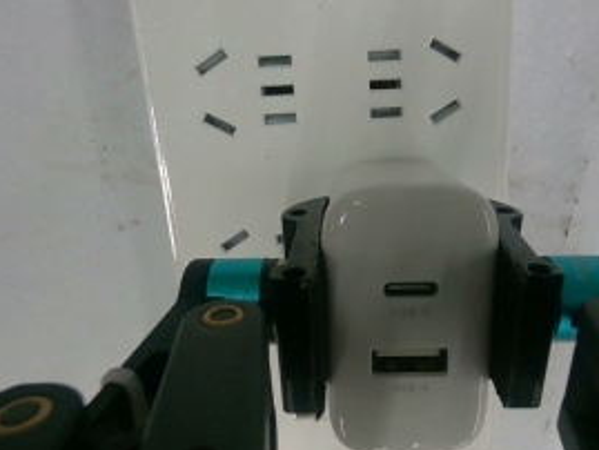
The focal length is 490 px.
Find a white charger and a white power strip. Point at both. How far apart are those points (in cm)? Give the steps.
White charger: pixel (406, 319), depth ≈ 9.2 cm
White power strip: pixel (321, 101), depth ≈ 11.4 cm
Gap in the image plane ≈ 5.2 cm
Depth gap = 11.4 - 9.2 = 2.2 cm
Distance = sqrt(gap in the image plane^2 + depth gap^2) = sqrt(5.2^2 + 2.2^2) = 5.6 cm
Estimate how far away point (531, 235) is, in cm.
15.8
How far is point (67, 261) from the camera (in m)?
0.15
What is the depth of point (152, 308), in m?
0.16
